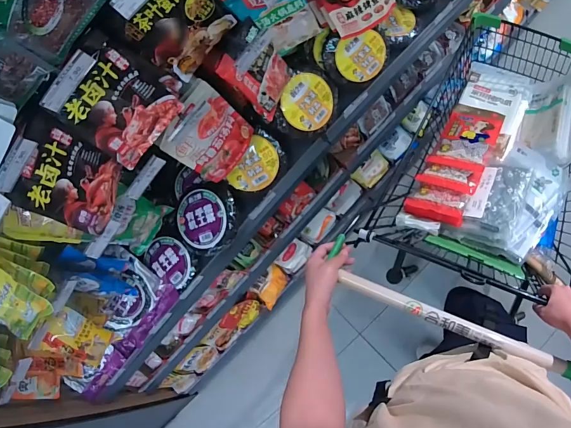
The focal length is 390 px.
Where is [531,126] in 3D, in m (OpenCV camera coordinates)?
(0.709, -0.262, 0.946)

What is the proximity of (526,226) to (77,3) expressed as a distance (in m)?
1.026

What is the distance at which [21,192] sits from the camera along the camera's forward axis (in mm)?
558

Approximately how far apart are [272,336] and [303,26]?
1202 millimetres

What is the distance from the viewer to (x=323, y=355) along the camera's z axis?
1.870ft

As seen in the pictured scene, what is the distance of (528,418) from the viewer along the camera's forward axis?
0.274 metres

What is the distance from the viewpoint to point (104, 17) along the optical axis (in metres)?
0.571

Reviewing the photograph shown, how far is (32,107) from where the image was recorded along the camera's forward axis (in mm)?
573

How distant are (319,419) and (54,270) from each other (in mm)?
681

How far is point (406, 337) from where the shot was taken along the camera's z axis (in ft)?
4.822

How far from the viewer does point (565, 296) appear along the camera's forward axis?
1.813 feet

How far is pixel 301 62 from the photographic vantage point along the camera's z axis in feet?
3.451

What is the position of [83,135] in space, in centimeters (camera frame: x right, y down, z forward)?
(-37.0, -14.6, 63.8)

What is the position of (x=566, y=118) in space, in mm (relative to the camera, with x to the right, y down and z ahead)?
(745, -264, 820)

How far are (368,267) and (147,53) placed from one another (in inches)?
46.64

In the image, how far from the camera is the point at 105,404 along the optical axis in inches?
48.41

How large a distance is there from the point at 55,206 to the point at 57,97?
220 mm
